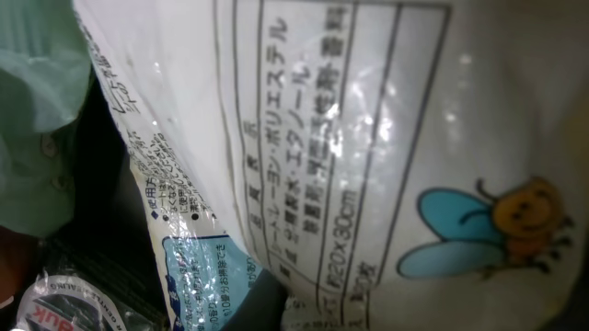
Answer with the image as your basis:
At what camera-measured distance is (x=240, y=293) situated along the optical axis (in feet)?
0.34

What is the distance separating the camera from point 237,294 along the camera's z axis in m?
0.10

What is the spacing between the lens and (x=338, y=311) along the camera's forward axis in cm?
6.2
